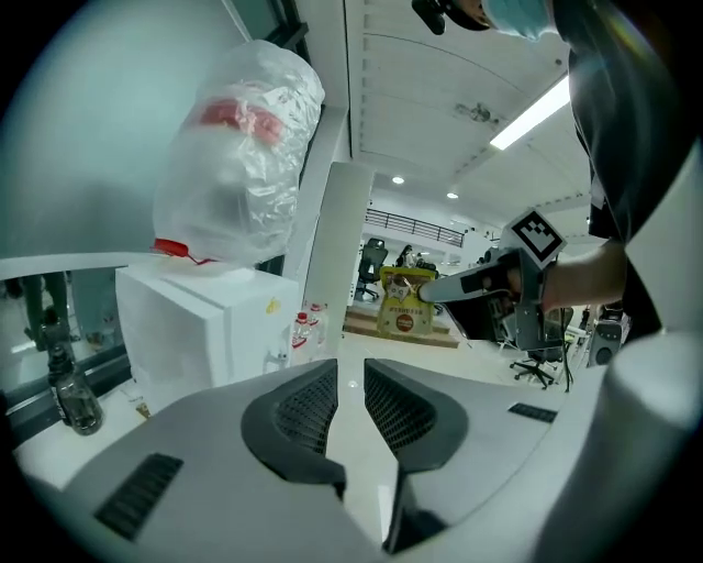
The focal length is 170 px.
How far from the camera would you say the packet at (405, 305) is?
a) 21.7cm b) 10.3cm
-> a
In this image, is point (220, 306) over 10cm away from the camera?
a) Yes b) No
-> a
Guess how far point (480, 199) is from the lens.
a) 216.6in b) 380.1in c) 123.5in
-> c
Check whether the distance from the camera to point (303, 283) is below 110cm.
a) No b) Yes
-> a
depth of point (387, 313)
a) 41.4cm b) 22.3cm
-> b
